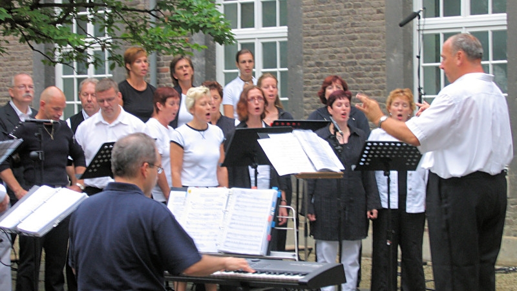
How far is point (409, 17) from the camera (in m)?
9.109
